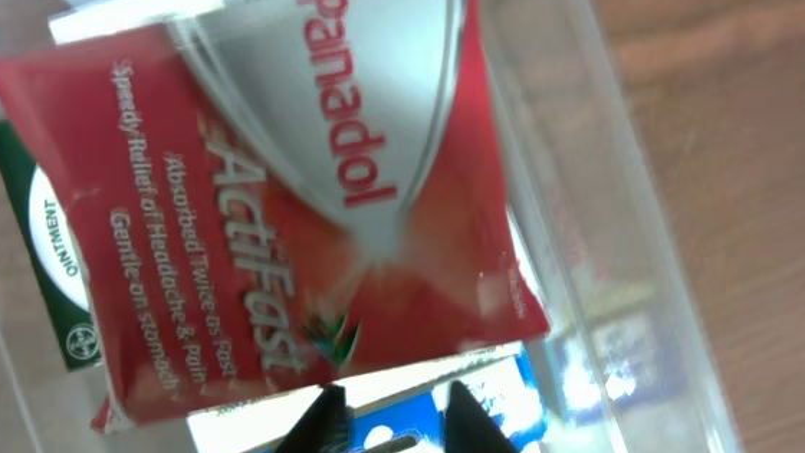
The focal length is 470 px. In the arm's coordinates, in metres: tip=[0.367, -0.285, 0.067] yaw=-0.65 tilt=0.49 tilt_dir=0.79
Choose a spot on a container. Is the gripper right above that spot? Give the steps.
Container: pixel (641, 442)
Where the gripper would land: (368, 340)
Gap right in the image ≈ 0.103 m
Gap up in the image ≈ -0.038 m
Image right, in the arm's axes = (cos(yaw), sin(yaw)) = (cos(-0.65), sin(-0.65)) = (0.796, -0.605)
Image up, in the arm's axes = (-sin(yaw), cos(yaw)) = (0.605, 0.796)
Move = gap right × image right + gap up × image up = 0.103 × (0.796, -0.605) + (-0.038) × (0.605, 0.796) = (0.059, -0.093) m
New position = tip + move = (0.367, -0.285) + (0.059, -0.093) = (0.426, -0.378) m
Length of the move = √(0.059² + (-0.093)²) = 0.110 m
Lined up (within 0.02 m)? 0.110 ≥ 0.02, so no
